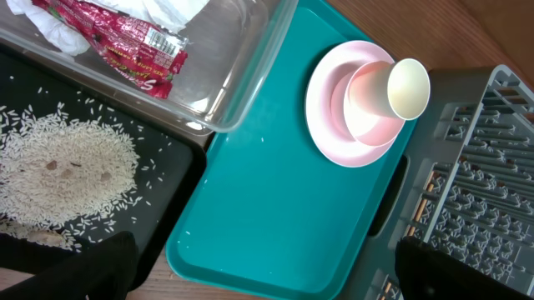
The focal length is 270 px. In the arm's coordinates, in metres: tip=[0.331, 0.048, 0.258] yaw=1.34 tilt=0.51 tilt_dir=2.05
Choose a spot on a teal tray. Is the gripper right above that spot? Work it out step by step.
Teal tray: at (269, 232)
Going straight down, the gripper lands at: (183, 151)
Gap right in the image ≈ 0.119 m
Gap up in the image ≈ -0.126 m
Image right, in the arm's axes = (cos(yaw), sin(yaw)) = (cos(1.34), sin(1.34)) = (0.229, 0.973)
Image up, in the arm's axes = (-sin(yaw), cos(yaw)) = (-0.973, 0.229)
Move = gap right · image right + gap up · image up = 0.119 · (0.229, 0.973) + (-0.126) · (-0.973, 0.229) = (0.150, 0.087) m
New position = tip + move = (0.331, 0.048) + (0.150, 0.087) = (0.481, 0.135) m
Length of the move = √(0.150² + 0.087²) = 0.173 m
Lined up (within 0.02 m)? 0.173 ≥ 0.02, so no
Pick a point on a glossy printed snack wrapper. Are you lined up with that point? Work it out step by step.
Glossy printed snack wrapper: at (143, 52)
Going straight down, the gripper lands at: (183, 151)
Gap right in the image ≈ -0.040 m
Gap up in the image ≈ 0.107 m
Image right, in the arm's axes = (cos(yaw), sin(yaw)) = (cos(1.34), sin(1.34)) = (0.229, 0.973)
Image up, in the arm's axes = (-sin(yaw), cos(yaw)) = (-0.973, 0.229)
Move = gap right · image right + gap up · image up = -0.040 · (0.229, 0.973) + 0.107 · (-0.973, 0.229) = (-0.113, -0.014) m
New position = tip + move = (0.331, 0.048) + (-0.113, -0.014) = (0.218, 0.034) m
Length of the move = √((-0.113)² + (-0.014)²) = 0.114 m
Lined up (within 0.02 m)? 0.114 ≥ 0.02, so no
